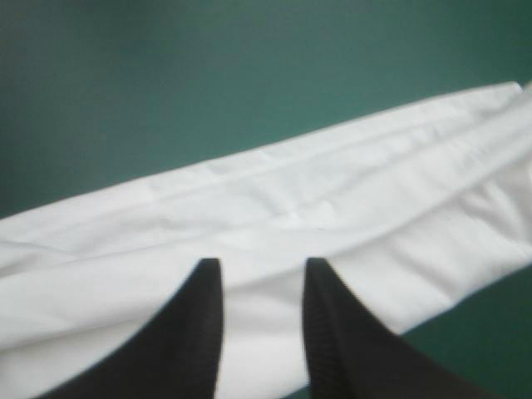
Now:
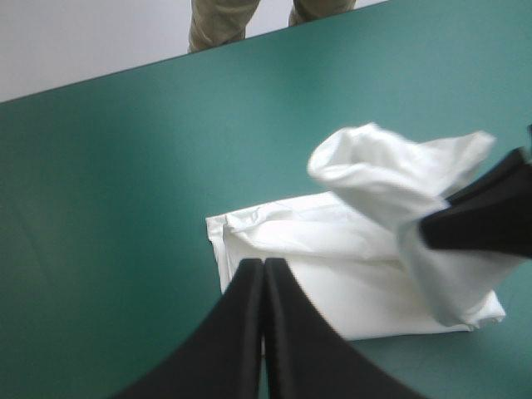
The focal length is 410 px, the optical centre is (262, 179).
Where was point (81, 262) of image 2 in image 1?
out of view
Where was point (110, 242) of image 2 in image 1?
out of view
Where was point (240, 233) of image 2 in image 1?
out of view
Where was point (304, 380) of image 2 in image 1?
on the gripper
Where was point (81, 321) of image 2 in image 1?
out of view
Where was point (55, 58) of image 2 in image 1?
out of view
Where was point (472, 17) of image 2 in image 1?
out of view
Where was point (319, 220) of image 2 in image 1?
[117, 238]
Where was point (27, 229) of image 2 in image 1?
out of view
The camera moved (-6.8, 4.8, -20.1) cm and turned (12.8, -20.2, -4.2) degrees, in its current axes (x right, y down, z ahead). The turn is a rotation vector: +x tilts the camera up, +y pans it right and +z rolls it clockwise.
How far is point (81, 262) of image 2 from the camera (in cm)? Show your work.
Same point in image 1: out of view, so can't triangulate
Depth ~ 45.4 cm
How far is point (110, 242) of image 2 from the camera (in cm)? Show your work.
Same point in image 1: out of view, so can't triangulate
Depth ~ 46.3 cm
